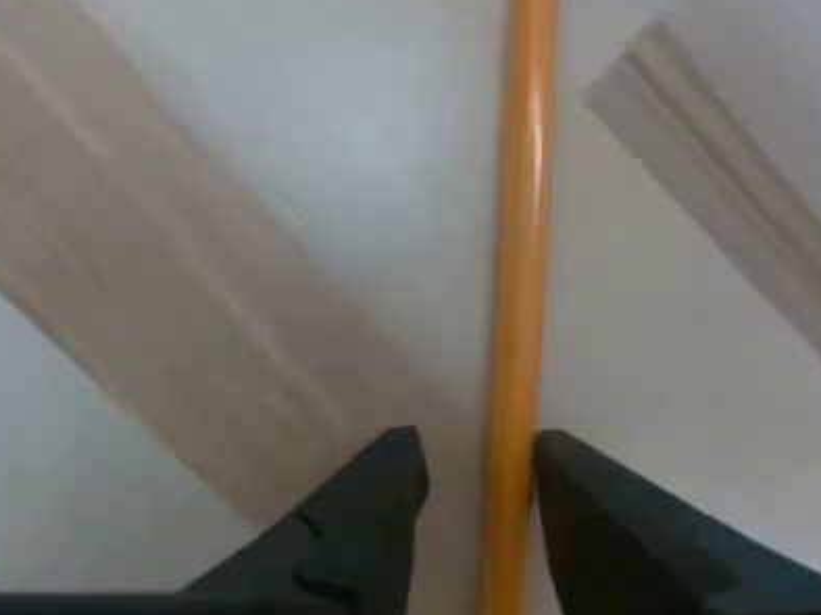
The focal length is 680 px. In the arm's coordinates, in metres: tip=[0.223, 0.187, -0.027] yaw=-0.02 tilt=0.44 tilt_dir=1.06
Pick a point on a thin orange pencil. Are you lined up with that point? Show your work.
Thin orange pencil: at (524, 207)
Going straight down, the gripper lands at: (474, 453)
Gap right in the picture ≈ 0.004 m
Gap up in the picture ≈ 0.038 m
Picture right, in the arm's axes = (cos(yaw), sin(yaw)) = (cos(-0.02), sin(-0.02)) = (1.000, -0.020)
Picture up, in the arm's axes = (-sin(yaw), cos(yaw)) = (0.020, 1.000)
Move = gap right · picture right + gap up · picture up = 0.004 · (1.000, -0.020) + 0.038 · (0.020, 1.000) = (0.005, 0.038) m
Goal = tip + move = (0.223, 0.187) + (0.005, 0.038) = (0.228, 0.225) m
Distance to move = √(0.005² + 0.038²) = 0.038 m
Lined up (within 0.02 m)? 0.038 ≥ 0.02, so no
